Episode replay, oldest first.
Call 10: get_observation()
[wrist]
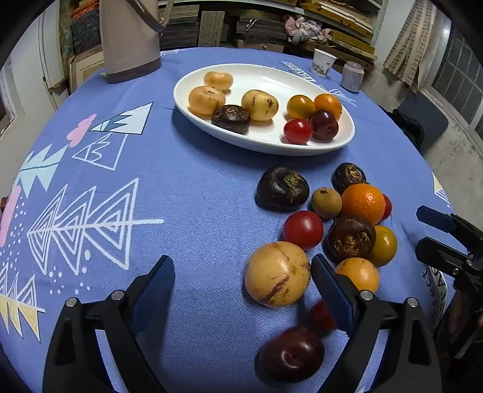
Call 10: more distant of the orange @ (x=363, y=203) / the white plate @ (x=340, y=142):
white plate
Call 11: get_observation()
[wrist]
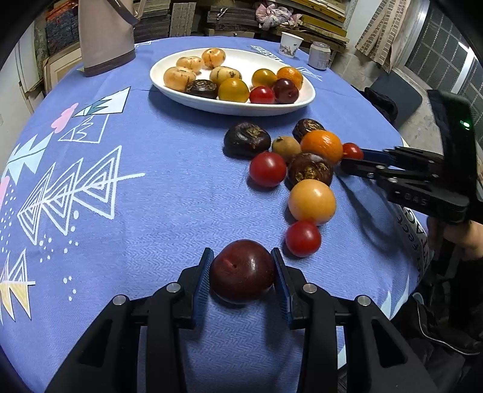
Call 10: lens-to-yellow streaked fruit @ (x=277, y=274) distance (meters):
0.098
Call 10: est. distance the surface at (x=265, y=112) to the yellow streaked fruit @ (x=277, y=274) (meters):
0.172
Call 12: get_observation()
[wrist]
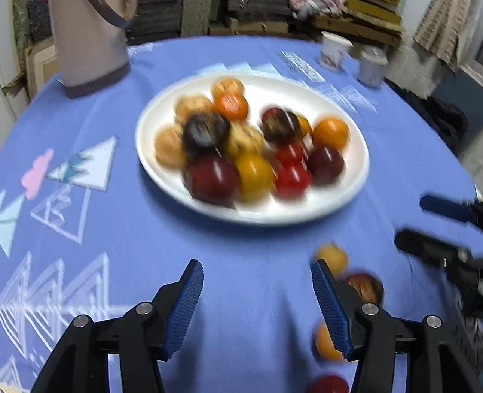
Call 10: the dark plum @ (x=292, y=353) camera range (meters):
0.075
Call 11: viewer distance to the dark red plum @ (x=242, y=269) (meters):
0.095
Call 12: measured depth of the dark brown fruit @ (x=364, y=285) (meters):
0.149
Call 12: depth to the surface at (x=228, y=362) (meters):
0.131
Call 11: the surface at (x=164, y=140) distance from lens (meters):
0.175
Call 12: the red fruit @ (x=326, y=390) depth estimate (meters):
0.101
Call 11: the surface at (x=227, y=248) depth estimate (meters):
0.106
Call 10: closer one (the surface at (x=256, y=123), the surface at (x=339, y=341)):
surface at (x=339, y=341)
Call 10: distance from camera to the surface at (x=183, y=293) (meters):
0.114
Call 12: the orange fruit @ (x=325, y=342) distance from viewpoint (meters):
0.125
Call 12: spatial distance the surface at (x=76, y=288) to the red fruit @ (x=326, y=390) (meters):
0.207
